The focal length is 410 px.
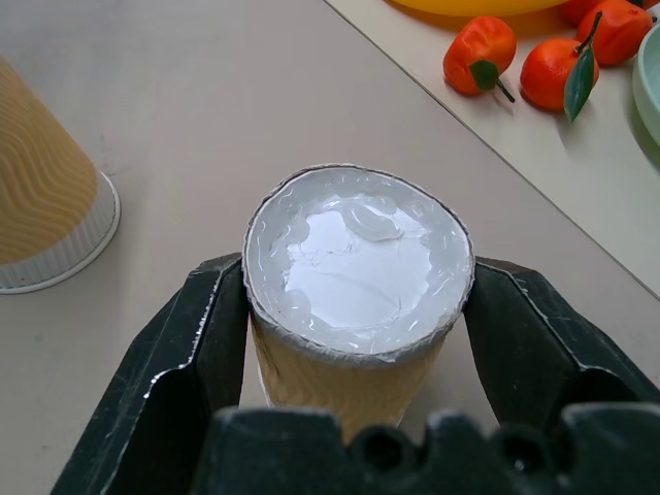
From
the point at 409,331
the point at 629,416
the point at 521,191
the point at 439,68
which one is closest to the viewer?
the point at 629,416

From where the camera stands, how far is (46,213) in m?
0.154

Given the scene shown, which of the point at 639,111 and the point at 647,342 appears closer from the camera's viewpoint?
the point at 647,342

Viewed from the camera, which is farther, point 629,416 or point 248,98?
point 248,98

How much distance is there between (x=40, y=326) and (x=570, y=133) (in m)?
0.289

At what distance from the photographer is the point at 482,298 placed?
93 millimetres

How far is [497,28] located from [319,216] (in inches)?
7.97

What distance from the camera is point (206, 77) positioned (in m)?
0.243

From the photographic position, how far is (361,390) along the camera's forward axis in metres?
0.087

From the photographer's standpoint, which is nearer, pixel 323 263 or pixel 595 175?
pixel 323 263

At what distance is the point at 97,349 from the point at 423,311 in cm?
13.3

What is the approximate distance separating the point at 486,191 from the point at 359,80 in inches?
4.14

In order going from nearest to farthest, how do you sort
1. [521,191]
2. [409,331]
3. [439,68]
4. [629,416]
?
[629,416]
[409,331]
[521,191]
[439,68]

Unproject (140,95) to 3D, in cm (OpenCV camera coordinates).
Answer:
(-10.4, -8.5, 23.1)

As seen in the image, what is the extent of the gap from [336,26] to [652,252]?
0.235 meters

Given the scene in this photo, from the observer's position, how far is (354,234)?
9.6cm

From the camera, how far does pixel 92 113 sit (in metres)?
0.220

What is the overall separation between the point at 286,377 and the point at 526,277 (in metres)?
0.056

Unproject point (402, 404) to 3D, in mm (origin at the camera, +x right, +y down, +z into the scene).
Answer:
(21, 42, 106)

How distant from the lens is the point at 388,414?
103 millimetres

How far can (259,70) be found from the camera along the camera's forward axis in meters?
0.251

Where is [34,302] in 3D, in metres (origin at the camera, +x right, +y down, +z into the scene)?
(-0.117, 0.023, 0.164)

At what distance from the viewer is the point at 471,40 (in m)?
0.230
